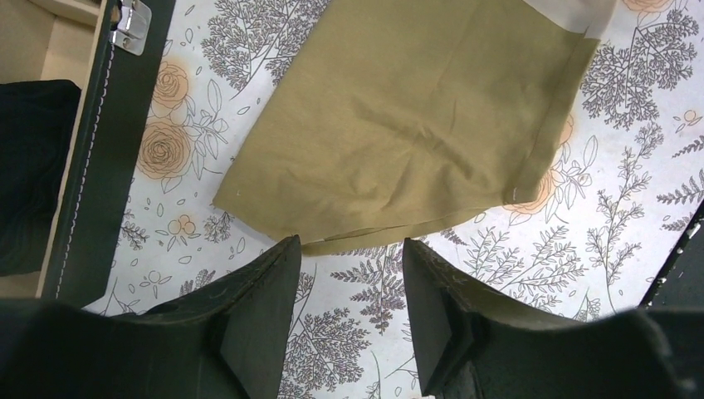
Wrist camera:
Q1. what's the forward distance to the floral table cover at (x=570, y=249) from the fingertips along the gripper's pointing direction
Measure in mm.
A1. Approximately 48 millimeters.

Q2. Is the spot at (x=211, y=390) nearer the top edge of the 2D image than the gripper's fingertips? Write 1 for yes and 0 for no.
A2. 0.

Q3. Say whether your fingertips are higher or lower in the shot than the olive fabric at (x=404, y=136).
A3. Lower.

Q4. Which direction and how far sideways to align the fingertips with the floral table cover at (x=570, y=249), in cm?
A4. Right by 15 centimeters.

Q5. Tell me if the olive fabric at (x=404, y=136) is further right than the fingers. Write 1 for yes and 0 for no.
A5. 1

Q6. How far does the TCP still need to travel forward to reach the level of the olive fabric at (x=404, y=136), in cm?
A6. Approximately 10 centimeters.

